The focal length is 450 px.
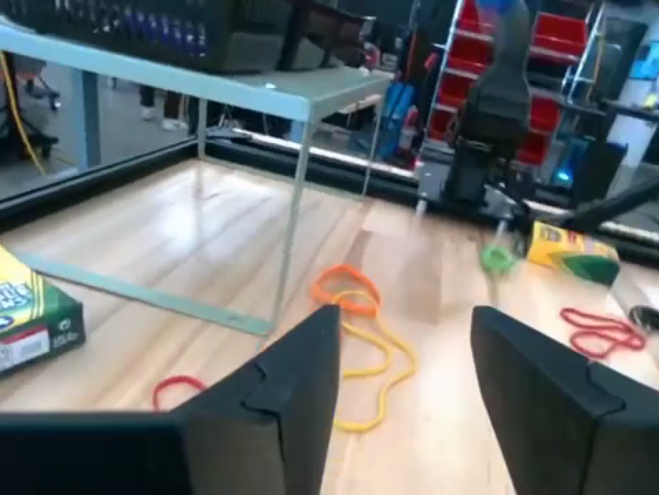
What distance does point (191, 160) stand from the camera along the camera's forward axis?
0.599 metres

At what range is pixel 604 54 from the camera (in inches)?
132.75

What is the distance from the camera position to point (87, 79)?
239.2 cm

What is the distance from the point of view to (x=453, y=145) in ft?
1.784

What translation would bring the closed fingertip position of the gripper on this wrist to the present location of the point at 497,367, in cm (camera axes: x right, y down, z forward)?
(1.4, 0.4, -2.2)

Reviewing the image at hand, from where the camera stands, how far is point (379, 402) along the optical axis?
25.7 centimetres

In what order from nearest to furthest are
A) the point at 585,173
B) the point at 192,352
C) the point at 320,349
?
the point at 320,349 → the point at 192,352 → the point at 585,173

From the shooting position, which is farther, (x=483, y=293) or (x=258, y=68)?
(x=483, y=293)

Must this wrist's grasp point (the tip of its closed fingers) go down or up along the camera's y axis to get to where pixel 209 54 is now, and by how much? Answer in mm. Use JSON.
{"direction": "up", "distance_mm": 122}

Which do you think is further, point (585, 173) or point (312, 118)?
point (585, 173)

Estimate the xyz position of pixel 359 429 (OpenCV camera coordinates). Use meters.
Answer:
(0.016, 0.098, 0.236)

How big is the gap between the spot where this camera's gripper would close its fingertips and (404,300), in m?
0.263

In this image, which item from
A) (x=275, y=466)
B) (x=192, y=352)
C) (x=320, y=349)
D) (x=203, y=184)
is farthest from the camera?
(x=203, y=184)

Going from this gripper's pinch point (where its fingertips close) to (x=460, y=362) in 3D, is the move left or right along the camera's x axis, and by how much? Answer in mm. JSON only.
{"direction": "right", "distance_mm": 72}

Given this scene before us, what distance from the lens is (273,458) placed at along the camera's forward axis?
5.8 cm

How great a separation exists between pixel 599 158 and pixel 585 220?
327.3cm

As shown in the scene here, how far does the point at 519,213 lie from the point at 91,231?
0.473 meters

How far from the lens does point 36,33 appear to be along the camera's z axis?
264 millimetres

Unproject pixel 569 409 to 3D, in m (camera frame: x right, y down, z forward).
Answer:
(0.034, 0.023, 0.061)

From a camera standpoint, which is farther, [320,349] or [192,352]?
[192,352]

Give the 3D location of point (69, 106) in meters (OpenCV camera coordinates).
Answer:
(-1.653, -0.899, 2.982)

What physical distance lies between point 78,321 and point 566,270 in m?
0.457

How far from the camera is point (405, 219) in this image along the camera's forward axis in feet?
1.776

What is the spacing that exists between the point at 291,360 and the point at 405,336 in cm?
25.5

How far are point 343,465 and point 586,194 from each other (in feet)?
12.347

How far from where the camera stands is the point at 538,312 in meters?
0.384

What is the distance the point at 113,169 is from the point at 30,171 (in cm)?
243.6
